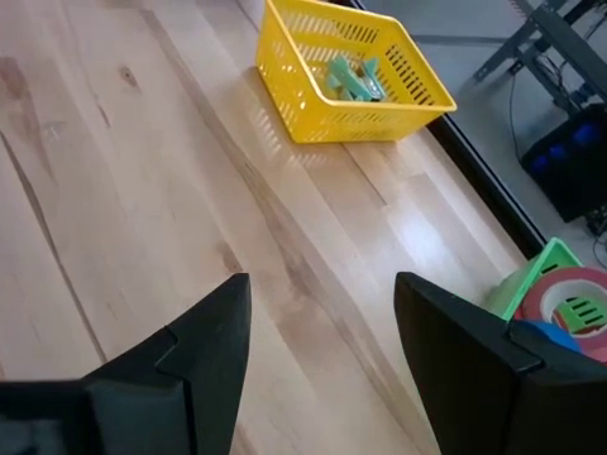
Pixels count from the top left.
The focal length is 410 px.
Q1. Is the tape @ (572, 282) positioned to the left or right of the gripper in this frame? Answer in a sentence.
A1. For alignment with the tape @ (572, 282), the direction of travel is right.

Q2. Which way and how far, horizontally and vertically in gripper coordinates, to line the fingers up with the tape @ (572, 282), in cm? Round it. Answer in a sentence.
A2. To center the tape @ (572, 282) on the tool axis, the gripper moves 19 cm to the right and 8 cm down.

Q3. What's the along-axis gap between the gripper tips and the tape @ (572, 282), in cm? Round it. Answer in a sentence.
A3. The tape @ (572, 282) lies ahead of the gripper tips, along the gripper axis, by 16 cm.

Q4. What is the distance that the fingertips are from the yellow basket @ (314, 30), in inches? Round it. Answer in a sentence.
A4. The yellow basket @ (314, 30) sits 12 in from the gripper's fingertips.

